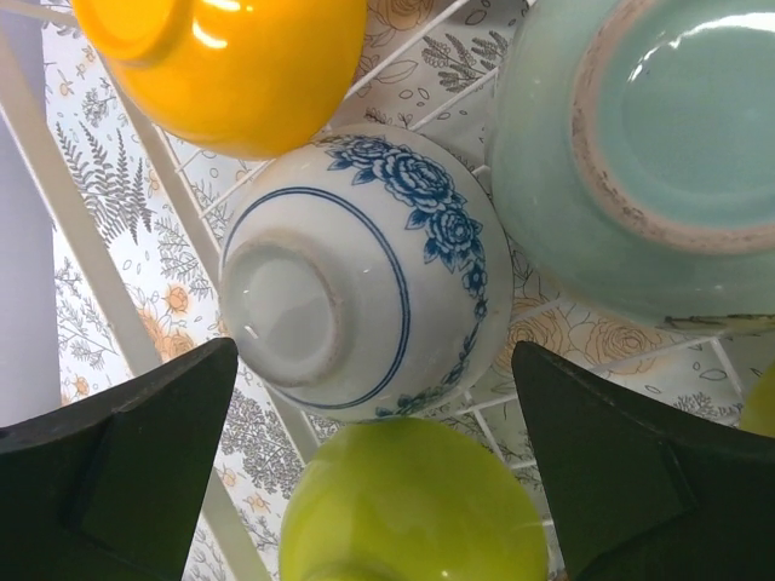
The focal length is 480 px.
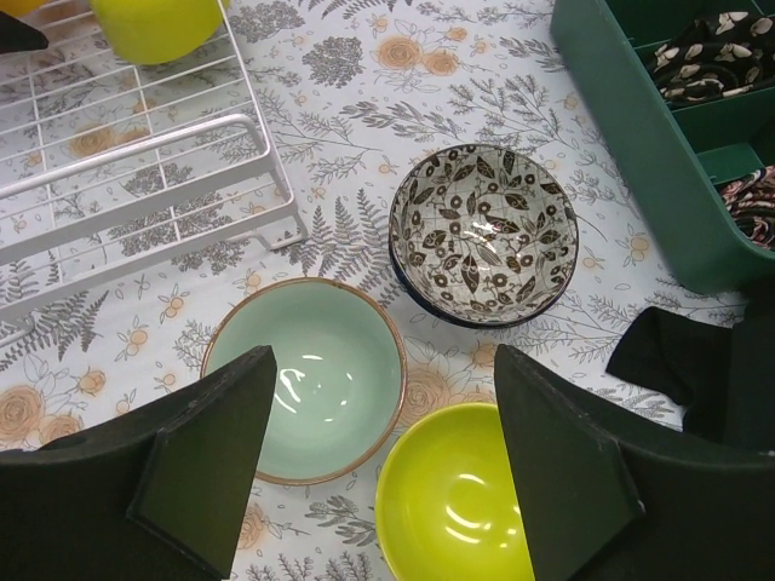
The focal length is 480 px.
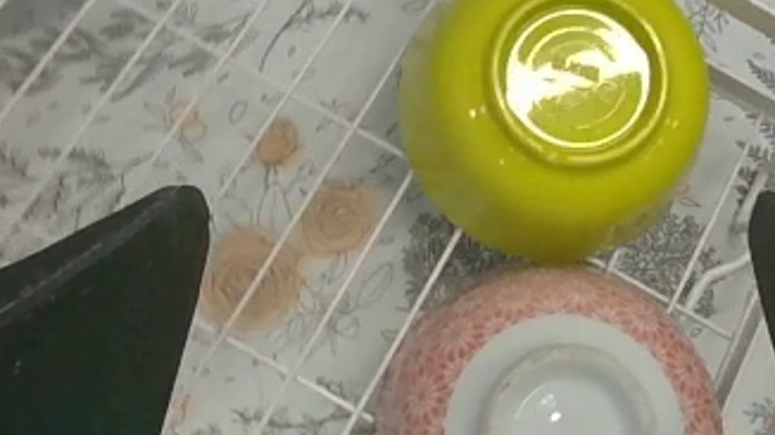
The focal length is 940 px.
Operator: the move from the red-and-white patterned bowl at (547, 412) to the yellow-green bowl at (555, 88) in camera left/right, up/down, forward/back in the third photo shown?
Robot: Right by 0.4 centimeters; up by 9.1 centimeters; forward by 3.2 centimeters
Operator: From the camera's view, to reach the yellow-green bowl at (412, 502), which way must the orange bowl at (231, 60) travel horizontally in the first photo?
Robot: Right
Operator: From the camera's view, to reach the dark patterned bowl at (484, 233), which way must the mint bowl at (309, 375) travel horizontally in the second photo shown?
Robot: Right
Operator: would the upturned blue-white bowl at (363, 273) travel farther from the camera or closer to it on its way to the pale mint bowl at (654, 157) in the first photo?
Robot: Closer
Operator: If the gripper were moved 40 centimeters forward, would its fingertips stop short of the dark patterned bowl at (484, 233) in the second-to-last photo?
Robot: No
